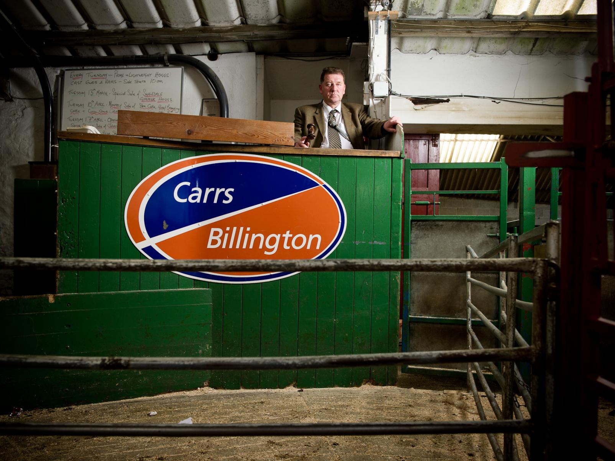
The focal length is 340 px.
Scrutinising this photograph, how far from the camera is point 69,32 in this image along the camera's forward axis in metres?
4.15

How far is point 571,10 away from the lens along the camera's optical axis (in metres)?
3.61

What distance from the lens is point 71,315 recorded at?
7.95ft

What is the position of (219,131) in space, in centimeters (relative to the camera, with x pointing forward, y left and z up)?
(254, 64, 73)

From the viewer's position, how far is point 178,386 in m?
2.61

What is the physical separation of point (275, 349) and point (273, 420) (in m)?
0.65

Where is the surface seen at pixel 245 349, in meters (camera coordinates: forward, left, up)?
(2.74, 0.49, -0.95)

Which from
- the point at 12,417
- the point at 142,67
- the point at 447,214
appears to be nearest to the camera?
the point at 12,417

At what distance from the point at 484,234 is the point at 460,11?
242 cm

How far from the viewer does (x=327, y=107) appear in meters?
3.30

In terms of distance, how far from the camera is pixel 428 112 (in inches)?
156

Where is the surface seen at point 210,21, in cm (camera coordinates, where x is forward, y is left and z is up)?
(403, 113, 244)

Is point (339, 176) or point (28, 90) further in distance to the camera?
point (28, 90)

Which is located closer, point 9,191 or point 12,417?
point 12,417

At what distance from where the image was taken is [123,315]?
2.50 m

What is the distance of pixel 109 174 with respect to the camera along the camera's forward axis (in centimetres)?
254

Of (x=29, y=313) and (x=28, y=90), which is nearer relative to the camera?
(x=29, y=313)

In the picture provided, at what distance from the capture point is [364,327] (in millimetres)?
2801

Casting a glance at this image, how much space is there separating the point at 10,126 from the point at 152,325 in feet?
12.9

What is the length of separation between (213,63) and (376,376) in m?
4.16

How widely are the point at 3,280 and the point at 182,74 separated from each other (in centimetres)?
349

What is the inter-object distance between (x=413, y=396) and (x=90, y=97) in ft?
16.3

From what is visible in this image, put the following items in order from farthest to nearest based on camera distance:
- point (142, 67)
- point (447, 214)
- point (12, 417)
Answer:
point (447, 214) > point (142, 67) > point (12, 417)
